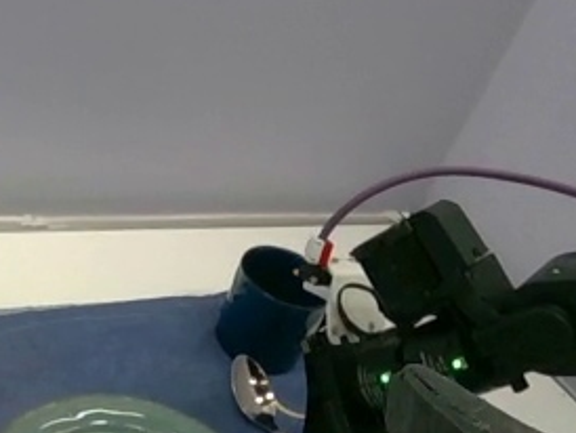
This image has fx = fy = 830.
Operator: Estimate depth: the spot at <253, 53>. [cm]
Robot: Estimated at 85.2 cm.
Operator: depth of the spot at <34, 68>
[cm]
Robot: That's 73.2 cm.
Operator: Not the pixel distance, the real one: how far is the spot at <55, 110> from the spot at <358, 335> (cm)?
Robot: I get 37.1 cm.
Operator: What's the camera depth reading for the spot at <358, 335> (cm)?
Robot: Looks like 59.0 cm.
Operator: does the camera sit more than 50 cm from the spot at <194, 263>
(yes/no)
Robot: yes
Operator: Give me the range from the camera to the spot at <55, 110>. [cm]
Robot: The spot at <55, 110> sits about 76.7 cm away.
